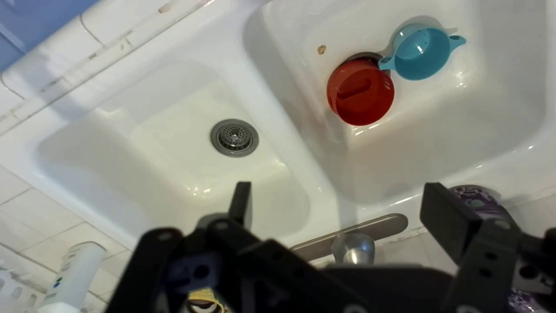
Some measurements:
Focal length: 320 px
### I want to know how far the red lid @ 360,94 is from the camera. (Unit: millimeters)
approximately 664 millimeters

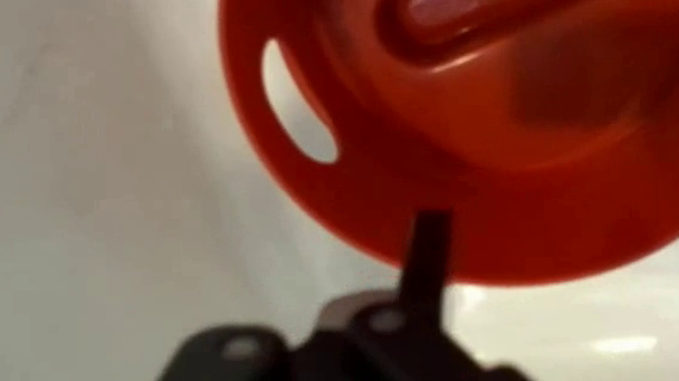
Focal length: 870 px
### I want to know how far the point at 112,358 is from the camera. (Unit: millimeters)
approximately 246 millimeters

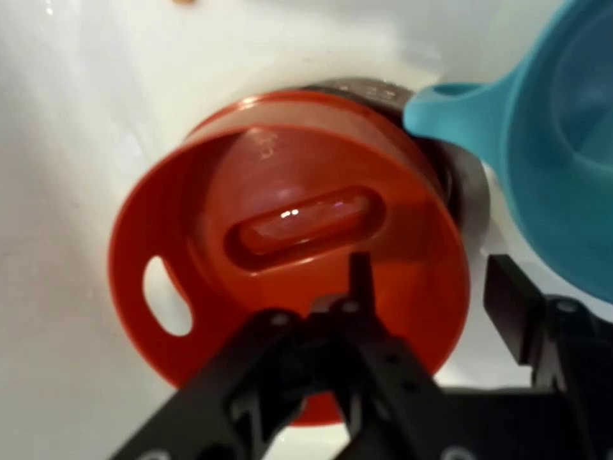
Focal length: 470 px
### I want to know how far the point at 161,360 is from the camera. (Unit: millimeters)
approximately 183 millimeters

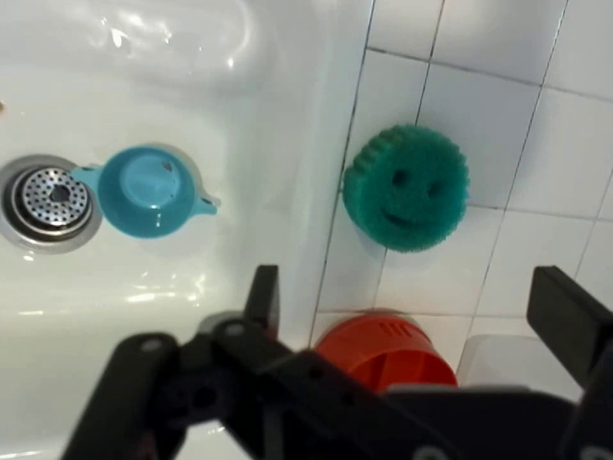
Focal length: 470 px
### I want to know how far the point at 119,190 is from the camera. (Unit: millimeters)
approximately 509 millimeters

